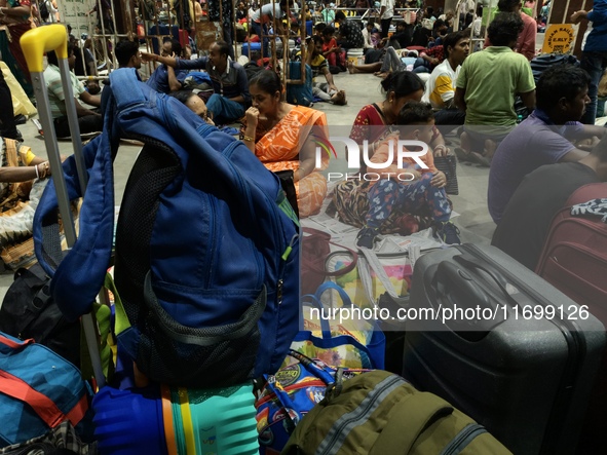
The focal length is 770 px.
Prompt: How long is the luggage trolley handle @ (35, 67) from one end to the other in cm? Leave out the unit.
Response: 51.5

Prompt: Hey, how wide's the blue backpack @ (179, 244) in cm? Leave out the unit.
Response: 36.2

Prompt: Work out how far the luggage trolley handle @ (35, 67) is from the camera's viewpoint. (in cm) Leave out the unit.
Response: 106.9

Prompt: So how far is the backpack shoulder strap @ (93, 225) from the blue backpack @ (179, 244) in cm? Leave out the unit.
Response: 12.7

